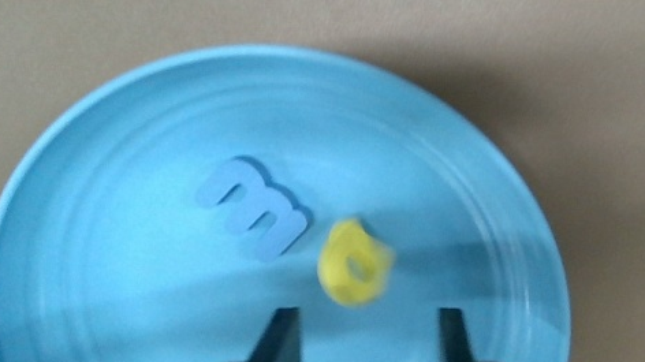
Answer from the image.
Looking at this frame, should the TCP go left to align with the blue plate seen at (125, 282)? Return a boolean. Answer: true
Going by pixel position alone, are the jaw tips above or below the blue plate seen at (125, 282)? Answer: below
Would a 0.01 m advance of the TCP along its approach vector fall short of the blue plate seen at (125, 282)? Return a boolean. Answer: true
